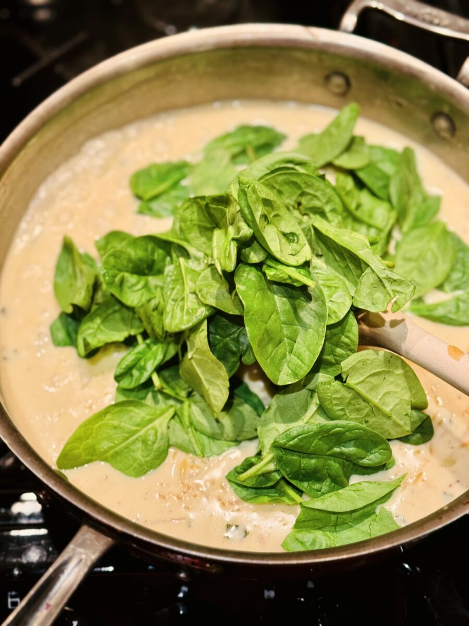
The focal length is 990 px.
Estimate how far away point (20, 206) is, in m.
0.683
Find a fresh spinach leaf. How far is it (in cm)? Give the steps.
Position in the image: (282, 323)
Edge pixels: (253, 266), (306, 373)
Apparent size = sqrt((306 - 253)^2 + (373 - 266)^2) = 119 px
True size ≈ 6.5 cm
Depth = focal length * true size / apparent size = 990 * 6.5 / 119 = 54.1 cm
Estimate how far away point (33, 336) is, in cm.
63.4
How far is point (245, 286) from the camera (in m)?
0.527
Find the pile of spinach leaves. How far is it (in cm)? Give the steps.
Position in the image: (266, 313)
Edge pixels: (210, 454), (357, 106)
Apparent size = sqrt((357 - 210)^2 + (454 - 106)^2) = 378 px
True size ≈ 21.3 cm
Depth = focal length * true size / apparent size = 990 * 21.3 / 378 = 55.8 cm
